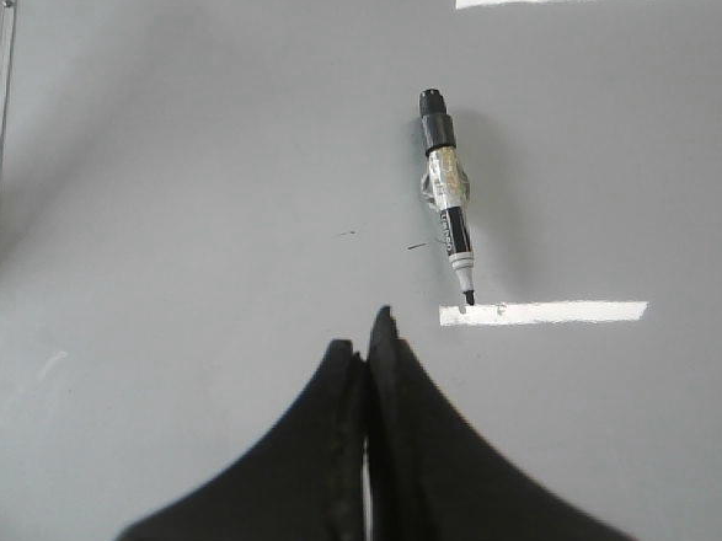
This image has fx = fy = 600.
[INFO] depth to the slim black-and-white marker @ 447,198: 35.6 cm
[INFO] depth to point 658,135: 38.2 cm
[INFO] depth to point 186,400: 37.0 cm
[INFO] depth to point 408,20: 40.3 cm
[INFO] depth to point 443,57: 39.7 cm
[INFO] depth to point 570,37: 39.6 cm
